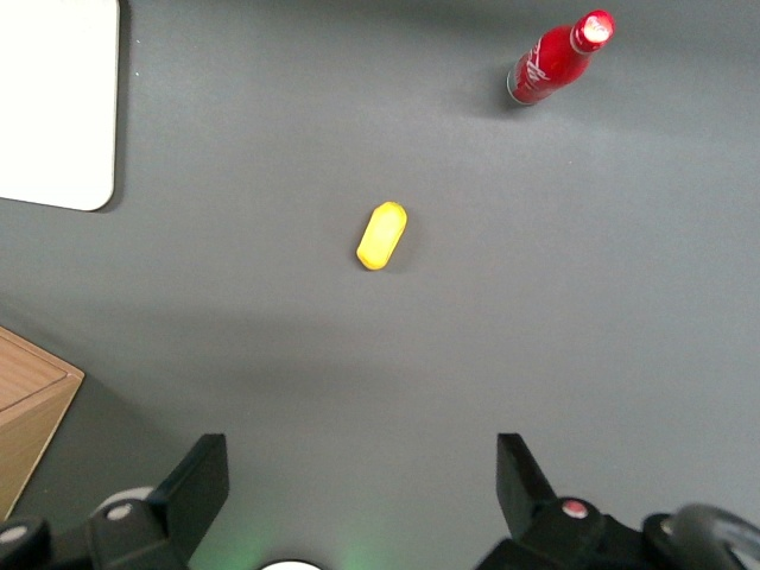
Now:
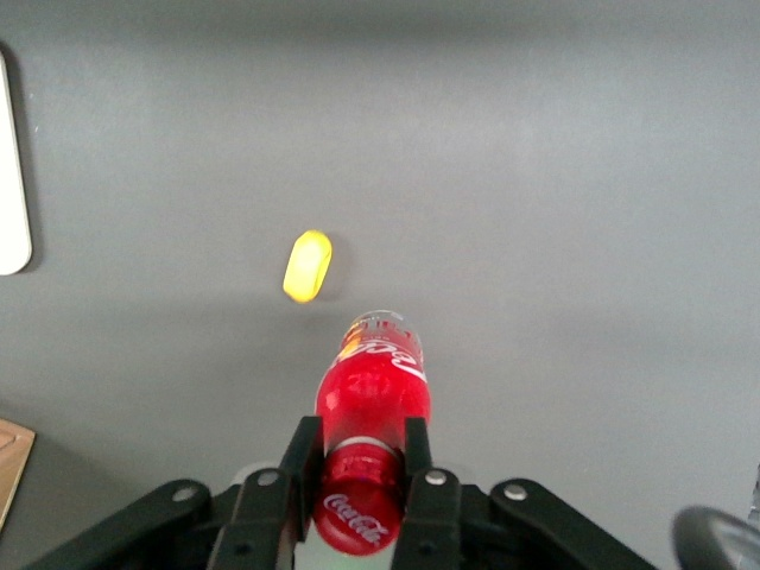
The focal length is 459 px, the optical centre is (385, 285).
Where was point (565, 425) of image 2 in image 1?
[602, 420]
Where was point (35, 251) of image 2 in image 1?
[115, 191]
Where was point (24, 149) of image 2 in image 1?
[122, 91]
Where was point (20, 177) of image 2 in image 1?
[114, 118]
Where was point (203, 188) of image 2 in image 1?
[290, 149]
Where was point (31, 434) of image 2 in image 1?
[81, 373]
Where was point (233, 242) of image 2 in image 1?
[310, 205]
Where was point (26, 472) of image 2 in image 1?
[69, 411]
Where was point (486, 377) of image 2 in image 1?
[533, 364]
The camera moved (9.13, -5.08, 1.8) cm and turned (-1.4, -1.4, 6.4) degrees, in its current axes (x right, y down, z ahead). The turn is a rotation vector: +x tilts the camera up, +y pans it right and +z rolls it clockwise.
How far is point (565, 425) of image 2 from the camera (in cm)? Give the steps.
Match in image 1: (602, 420)
Lens distortion: small
Without the rotation = (602, 420) rotated by (1.4, 1.4, -6.4) degrees = (628, 384)
Parallax in x = 628 - 565 = 63 px
Pixels from centre = 628 - 385 = 243 px
Depth = (focal length · move right - pixels from centre · move ahead) / parallax = (459 · 9.13 - 243 · 1.8) / 63 = (4190.67 - 437.4) / 63 = 3753.27 / 63 = 59.6 cm
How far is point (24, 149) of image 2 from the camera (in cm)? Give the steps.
Match in image 1: (122, 91)
Lens distortion: small
Without the rotation = (122, 91) rotated by (1.4, 1.4, -6.4) degrees = (114, 110)
Parallax in x = 114 - 24 = 90 px
Pixels from centre = 114 - 385 = -271 px
Depth = (focal length · move right - pixels from centre · move ahead) / parallax = (459 · 9.13 - (-271) · 1.8) / 90 = (4190.67 - (-487.8)) / 90 = 4678.47 / 90 = 52.0 cm
